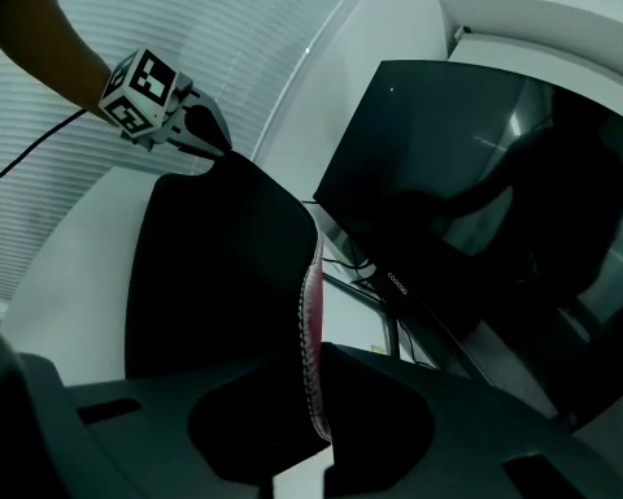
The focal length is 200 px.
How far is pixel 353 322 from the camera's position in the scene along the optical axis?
327 millimetres

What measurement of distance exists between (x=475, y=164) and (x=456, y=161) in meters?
0.03

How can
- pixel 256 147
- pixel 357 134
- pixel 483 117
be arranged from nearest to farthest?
pixel 483 117, pixel 357 134, pixel 256 147

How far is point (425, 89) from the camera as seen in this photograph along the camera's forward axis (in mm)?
254

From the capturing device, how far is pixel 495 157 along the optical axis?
0.18m

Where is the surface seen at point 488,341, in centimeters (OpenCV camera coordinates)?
(21.4, 11.2, 17.3)

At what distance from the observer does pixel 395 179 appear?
306mm

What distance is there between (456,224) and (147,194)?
56.3cm

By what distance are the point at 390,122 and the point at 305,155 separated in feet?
1.11

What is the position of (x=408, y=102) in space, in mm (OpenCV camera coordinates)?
(172, -268, 283)

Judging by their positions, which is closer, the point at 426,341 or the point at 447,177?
the point at 447,177

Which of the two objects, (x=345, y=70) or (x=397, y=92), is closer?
(x=397, y=92)

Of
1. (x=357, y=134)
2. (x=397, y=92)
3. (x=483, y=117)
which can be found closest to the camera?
(x=483, y=117)

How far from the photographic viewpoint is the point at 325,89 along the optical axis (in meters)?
0.48

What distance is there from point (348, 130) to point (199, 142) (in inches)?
12.35

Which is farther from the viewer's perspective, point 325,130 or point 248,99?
point 325,130

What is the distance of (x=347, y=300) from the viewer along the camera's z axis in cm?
37.5

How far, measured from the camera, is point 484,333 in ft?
0.59

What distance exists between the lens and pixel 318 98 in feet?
1.62

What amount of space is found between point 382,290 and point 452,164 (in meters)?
0.29

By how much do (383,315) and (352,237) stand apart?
179 millimetres

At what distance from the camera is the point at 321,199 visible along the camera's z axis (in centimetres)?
46.7

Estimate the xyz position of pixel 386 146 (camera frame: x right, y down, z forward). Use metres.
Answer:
(0.136, -0.191, 0.322)
